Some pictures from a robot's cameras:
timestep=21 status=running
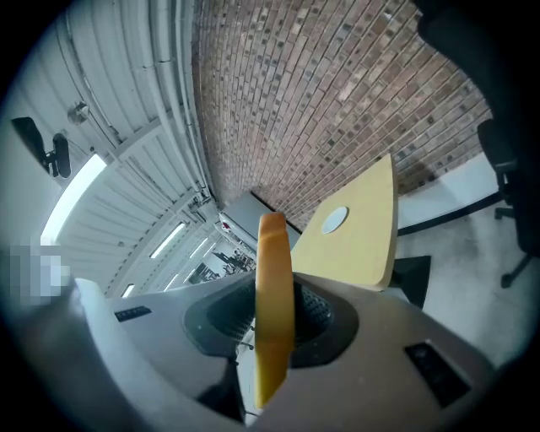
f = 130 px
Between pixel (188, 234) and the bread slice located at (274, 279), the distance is 5.65 m.
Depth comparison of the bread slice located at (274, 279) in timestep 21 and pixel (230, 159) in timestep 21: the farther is pixel (230, 159) in timestep 21.
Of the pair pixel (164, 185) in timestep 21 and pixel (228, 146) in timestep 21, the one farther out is pixel (164, 185) in timestep 21.
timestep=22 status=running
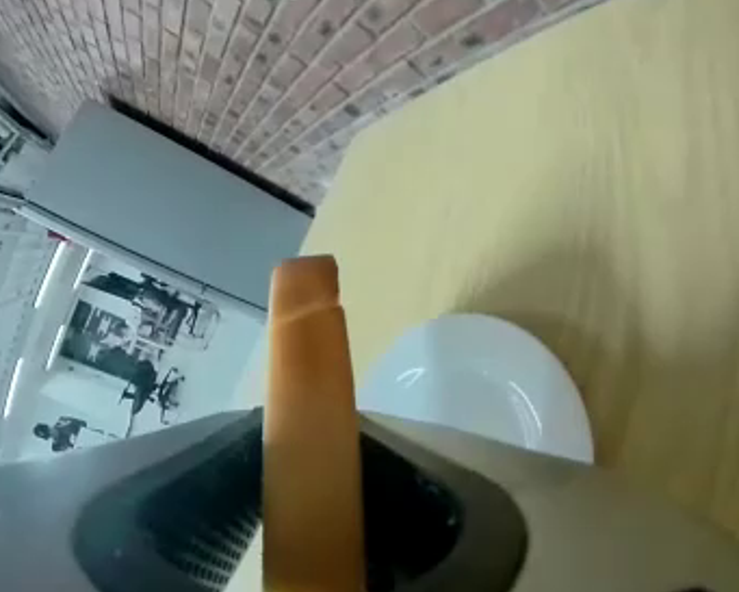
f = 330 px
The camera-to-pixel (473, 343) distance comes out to 0.18 m.
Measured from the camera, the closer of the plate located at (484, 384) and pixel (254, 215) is the plate located at (484, 384).
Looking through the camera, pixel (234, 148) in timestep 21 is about 1.49 m away.
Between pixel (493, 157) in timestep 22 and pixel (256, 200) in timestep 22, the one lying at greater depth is pixel (256, 200) in timestep 22.
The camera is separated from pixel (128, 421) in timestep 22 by 4.28 m.
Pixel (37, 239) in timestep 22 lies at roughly 3.19 m from the camera.
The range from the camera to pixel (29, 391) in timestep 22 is 3.60 m.
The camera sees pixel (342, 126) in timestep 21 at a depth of 0.65 m.
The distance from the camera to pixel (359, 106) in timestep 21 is 0.50 m.
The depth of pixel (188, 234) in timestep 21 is 4.59 m.
